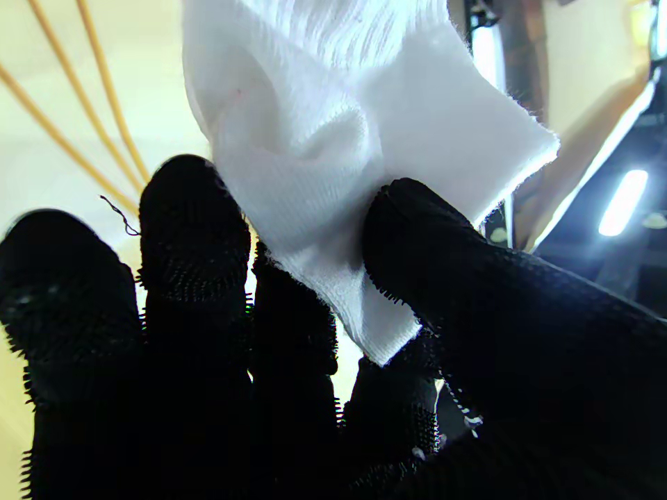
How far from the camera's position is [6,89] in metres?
0.394

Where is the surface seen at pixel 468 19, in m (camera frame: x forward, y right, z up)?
(0.918, 0.306, 0.531)

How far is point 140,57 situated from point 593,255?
3758 millimetres

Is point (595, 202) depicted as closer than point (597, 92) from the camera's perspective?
No

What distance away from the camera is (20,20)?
1.306 feet

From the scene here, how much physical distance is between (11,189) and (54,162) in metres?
0.059

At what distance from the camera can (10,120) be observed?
395 millimetres

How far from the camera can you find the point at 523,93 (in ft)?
4.712

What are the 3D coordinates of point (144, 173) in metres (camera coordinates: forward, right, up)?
(0.506, -0.265, 0.107)

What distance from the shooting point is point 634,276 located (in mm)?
3343

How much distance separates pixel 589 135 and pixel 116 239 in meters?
2.070

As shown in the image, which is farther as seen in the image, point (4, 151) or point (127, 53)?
point (127, 53)

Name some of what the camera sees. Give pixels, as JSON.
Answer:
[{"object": "sock", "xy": [337, 145]}]

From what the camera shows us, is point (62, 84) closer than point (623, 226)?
Yes

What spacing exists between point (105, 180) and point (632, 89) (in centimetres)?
270.5

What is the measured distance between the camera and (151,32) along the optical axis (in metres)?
0.499

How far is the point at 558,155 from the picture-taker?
167.9 centimetres

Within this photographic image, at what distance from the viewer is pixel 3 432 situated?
1.148 ft
